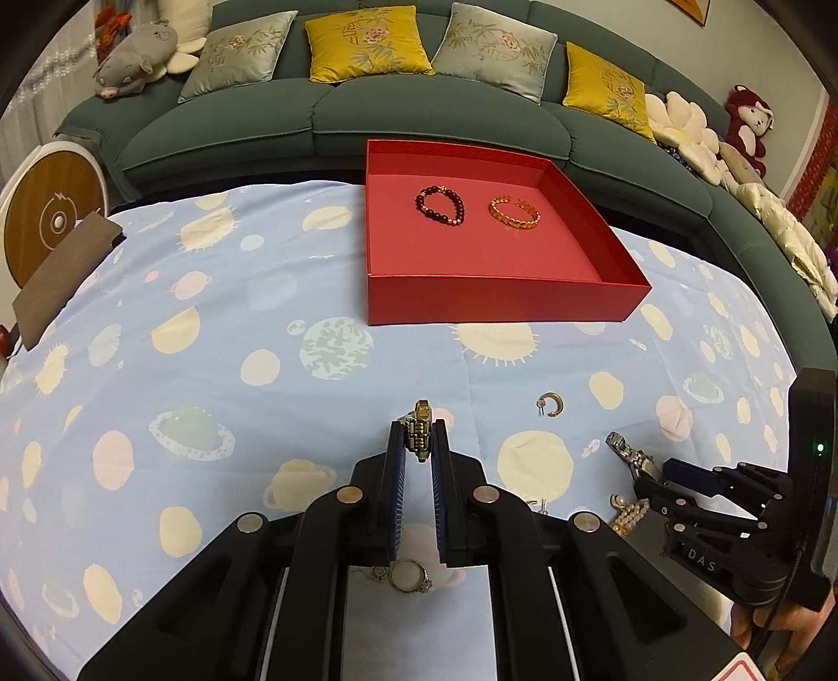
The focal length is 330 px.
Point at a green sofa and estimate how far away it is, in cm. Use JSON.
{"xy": [315, 120], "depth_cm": 64.5}
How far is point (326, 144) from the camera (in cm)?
70.2
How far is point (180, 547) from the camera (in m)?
0.128
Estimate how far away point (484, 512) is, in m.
0.068
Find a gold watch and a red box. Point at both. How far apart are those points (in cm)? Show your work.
Gold watch: at (419, 432), depth ≈ 12.0 cm
Red box: at (498, 298), depth ≈ 22.1 cm
Gap in the image plane ≈ 8.7 cm
Depth gap = 22.1 - 12.0 = 10.1 cm
Total distance = √(gap in the image plane² + depth gap²) = √(8.7² + 10.1²) = 13.3 cm
